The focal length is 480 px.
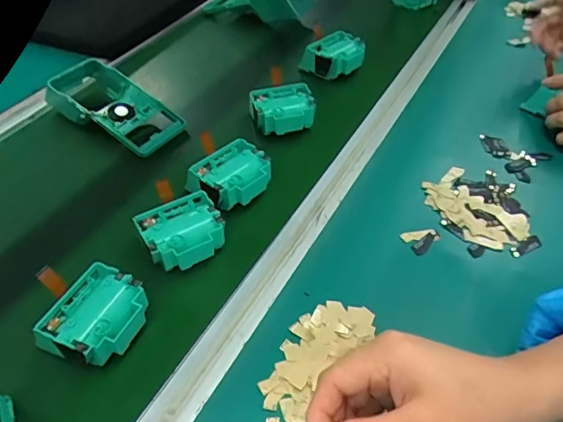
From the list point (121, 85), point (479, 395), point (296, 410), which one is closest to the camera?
point (479, 395)

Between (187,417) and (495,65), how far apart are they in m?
0.62

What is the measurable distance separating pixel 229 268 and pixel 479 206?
26.7 centimetres

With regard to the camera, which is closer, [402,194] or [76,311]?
[76,311]

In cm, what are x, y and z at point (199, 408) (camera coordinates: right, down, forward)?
(-6.1, 14.8, 36.1)

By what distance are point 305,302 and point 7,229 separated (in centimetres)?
58.5

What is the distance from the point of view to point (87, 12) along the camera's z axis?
0.87 metres

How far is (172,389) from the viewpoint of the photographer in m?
0.37

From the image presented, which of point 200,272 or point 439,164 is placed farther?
point 439,164

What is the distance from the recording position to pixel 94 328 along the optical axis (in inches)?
14.77

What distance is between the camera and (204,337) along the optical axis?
1.326ft

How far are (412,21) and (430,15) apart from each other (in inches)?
1.88

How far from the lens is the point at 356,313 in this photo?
0.41 metres

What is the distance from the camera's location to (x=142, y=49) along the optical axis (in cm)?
81.7

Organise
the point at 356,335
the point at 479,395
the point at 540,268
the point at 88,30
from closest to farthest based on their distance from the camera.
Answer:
the point at 479,395 < the point at 356,335 < the point at 540,268 < the point at 88,30

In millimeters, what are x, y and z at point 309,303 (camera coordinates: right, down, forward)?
(25, 82, 428)

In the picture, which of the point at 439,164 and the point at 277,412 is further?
the point at 439,164

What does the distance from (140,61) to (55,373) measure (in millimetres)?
589

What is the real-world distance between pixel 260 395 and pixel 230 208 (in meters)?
0.20

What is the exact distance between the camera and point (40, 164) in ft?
2.44

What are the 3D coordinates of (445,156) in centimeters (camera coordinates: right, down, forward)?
(18.8, -6.3, 55.3)

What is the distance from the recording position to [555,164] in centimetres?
55.4

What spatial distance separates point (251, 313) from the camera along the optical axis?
0.42m
